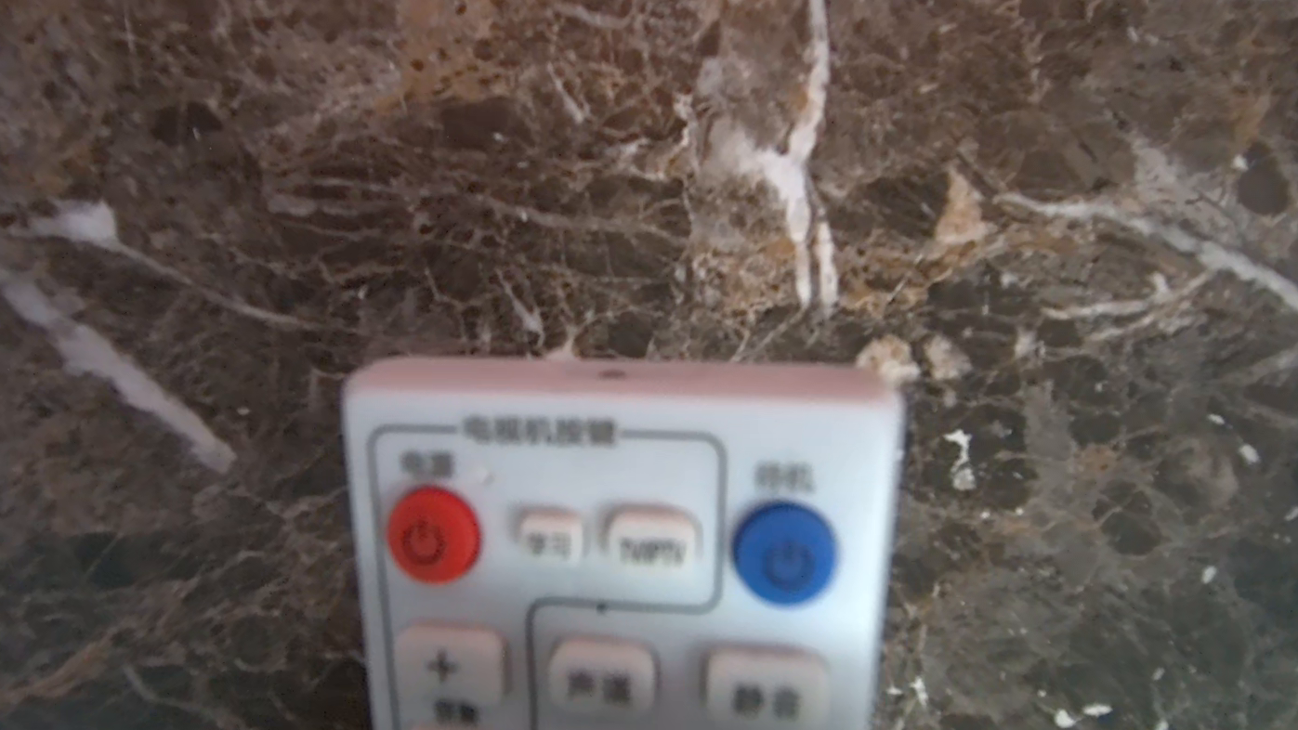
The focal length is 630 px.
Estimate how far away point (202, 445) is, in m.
0.104
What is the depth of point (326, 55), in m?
0.108
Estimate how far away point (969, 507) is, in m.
0.134
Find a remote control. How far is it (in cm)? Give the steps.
Location: (622, 532)
Edge pixels: (369, 680), (875, 680)
Apparent size = 875 − 369 = 506 px
Real size ≈ 4.9 cm
Distance = focal length × real size / apparent size = 630 × 4.9 / 506 = 6.1 cm
